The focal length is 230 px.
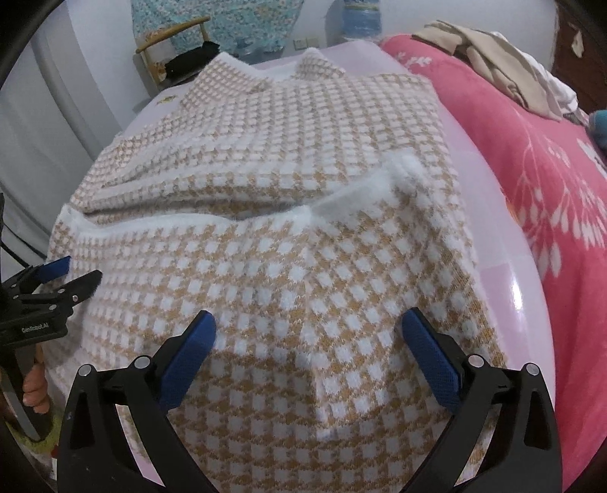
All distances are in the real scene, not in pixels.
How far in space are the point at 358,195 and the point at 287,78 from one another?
0.246m

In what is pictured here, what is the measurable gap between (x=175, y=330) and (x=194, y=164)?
120mm

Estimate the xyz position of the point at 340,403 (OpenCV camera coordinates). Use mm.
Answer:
(13, 69, 88)

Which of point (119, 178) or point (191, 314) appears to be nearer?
point (191, 314)

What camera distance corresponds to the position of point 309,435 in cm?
8.2

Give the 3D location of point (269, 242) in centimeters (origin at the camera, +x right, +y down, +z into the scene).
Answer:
(-2.0, -0.4, 11.5)

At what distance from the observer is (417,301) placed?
0.093m

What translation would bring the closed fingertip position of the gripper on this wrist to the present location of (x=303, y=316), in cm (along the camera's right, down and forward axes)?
(-0.4, -0.8, -3.0)

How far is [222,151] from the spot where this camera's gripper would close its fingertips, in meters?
0.132

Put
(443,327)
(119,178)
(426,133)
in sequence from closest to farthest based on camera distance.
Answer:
(443,327)
(426,133)
(119,178)

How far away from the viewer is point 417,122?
13.4 centimetres

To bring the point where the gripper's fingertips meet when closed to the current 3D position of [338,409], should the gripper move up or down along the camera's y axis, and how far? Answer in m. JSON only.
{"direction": "down", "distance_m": 0.035}

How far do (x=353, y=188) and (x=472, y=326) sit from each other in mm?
86

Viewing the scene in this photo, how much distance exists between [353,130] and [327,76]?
13.3 cm

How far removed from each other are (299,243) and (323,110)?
0.120 m

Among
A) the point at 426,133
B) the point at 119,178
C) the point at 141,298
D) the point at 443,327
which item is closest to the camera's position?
the point at 443,327

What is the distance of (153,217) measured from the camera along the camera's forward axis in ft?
0.435

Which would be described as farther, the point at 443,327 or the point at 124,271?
the point at 124,271

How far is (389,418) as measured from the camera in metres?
0.079

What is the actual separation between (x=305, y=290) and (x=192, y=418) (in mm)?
87

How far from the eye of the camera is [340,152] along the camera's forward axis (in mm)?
135

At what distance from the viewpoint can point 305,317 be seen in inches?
3.90

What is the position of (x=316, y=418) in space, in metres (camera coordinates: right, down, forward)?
(0.003, 0.076, 0.086)

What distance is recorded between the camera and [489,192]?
13.0 centimetres

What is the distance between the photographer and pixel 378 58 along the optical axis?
0.269m

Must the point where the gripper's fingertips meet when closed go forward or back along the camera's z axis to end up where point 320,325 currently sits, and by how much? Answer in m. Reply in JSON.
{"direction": "back", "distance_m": 0.028}
